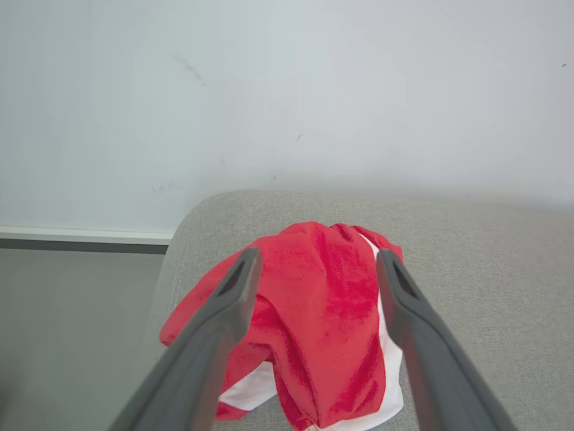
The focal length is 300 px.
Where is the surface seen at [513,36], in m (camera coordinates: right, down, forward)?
(0.268, -0.215, 0.324)

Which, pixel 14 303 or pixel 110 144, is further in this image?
pixel 14 303

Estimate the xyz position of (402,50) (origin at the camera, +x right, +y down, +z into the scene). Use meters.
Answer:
(0.139, -0.200, 0.353)

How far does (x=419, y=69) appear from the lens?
0.365m

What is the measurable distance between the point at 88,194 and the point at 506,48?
67.6cm

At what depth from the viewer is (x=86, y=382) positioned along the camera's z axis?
0.505 m

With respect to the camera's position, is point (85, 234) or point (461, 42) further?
point (85, 234)

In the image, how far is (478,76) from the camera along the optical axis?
1.185ft

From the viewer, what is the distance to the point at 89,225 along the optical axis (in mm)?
623

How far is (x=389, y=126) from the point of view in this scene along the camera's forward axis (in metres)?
0.423

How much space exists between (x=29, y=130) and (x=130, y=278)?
1.104 ft

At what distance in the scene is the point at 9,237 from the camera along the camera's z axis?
0.645 m

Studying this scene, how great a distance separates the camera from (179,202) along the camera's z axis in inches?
22.10

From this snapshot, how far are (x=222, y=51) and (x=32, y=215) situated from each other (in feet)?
1.681

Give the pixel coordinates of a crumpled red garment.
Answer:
(324, 324)

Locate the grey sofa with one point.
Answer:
(539, 310)

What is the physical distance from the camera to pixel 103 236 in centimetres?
64.2

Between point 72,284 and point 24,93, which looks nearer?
point 24,93

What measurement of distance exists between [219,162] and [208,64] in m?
0.146
